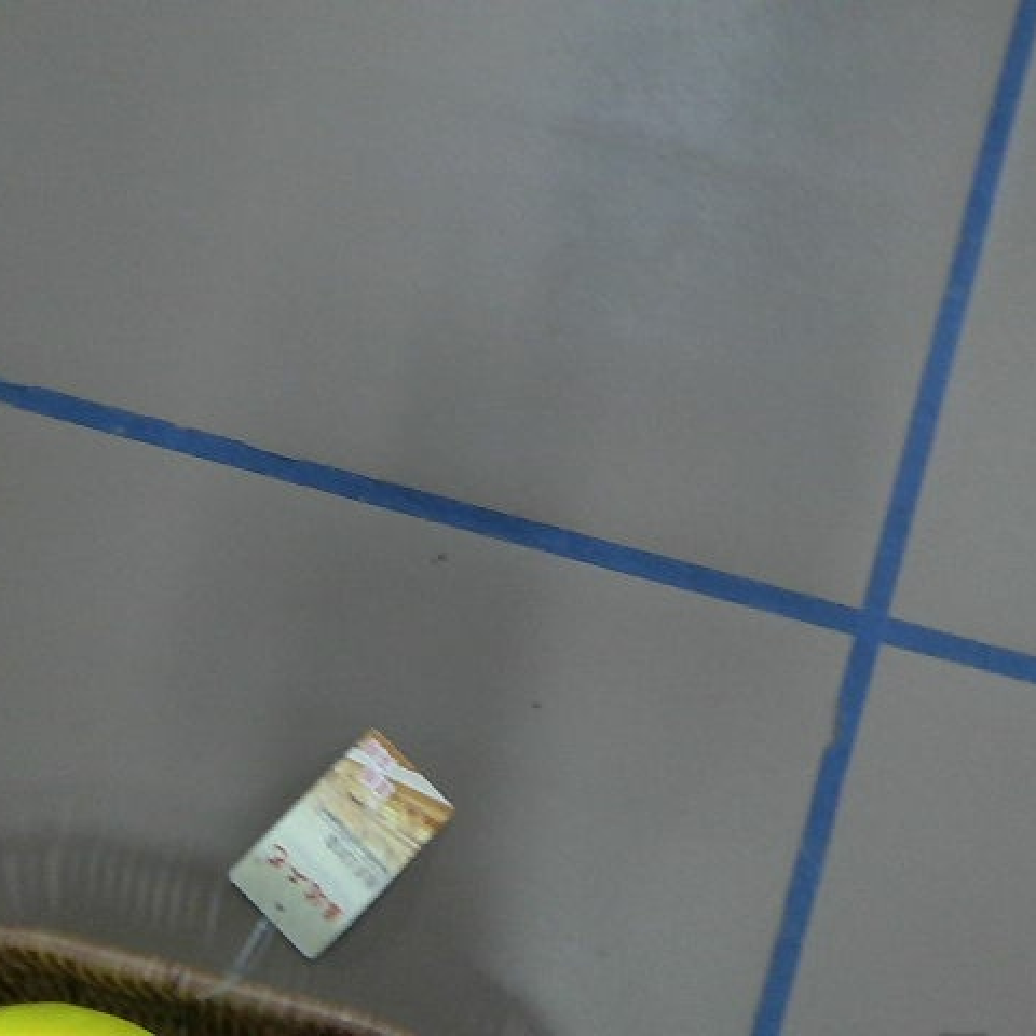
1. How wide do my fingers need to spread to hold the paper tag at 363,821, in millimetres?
Probably around 42 mm.
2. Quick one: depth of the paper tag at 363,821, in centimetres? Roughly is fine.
35 cm.
